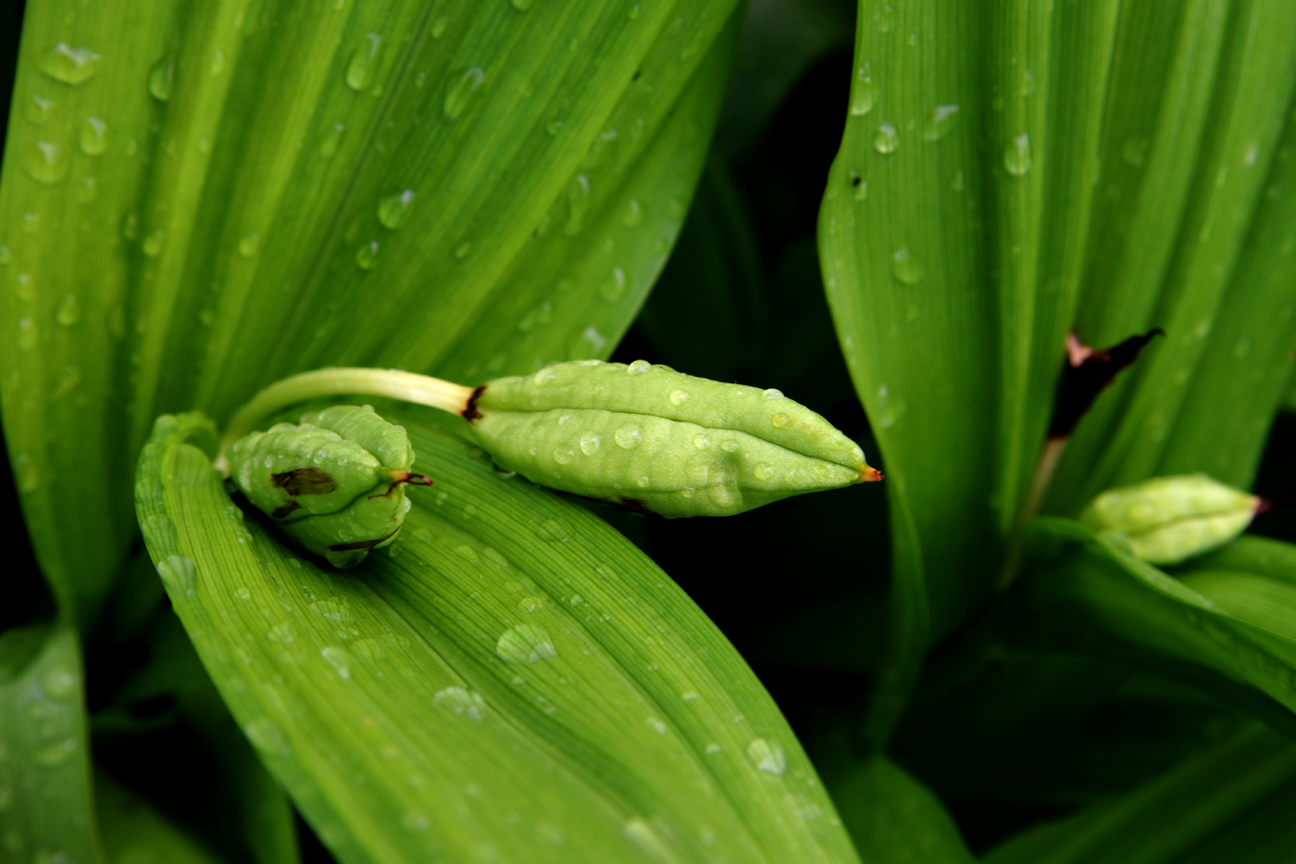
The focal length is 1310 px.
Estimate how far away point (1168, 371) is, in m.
0.135
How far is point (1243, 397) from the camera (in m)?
0.140
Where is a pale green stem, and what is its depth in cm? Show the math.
Location: (341, 387)
Edges: (235, 413), (468, 387)
Apparent size = sqrt((468 - 235)^2 + (413 - 387)^2) = 234 px
Real size ≈ 2.0 cm
Distance from the camera = focal length * real size / apparent size = 1310 * 2.0 / 234 = 11.2 cm
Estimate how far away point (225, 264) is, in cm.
11.6
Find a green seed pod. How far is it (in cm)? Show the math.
Location: (658, 439)
Edges: (464, 415), (880, 478)
Apparent size = sqrt((880 - 464)^2 + (478 - 415)^2) = 421 px
Real size ≈ 3.2 cm
Distance from the camera = focal length * real size / apparent size = 1310 * 3.2 / 421 = 10.0 cm
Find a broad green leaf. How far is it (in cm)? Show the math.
Location: (481, 675)
Edges: (149, 545), (849, 846)
Apparent size = sqrt((849 - 149)^2 + (846 - 545)^2) = 762 px
Real size ≈ 5.4 cm
Distance from the camera = focal length * real size / apparent size = 1310 * 5.4 / 762 = 9.3 cm
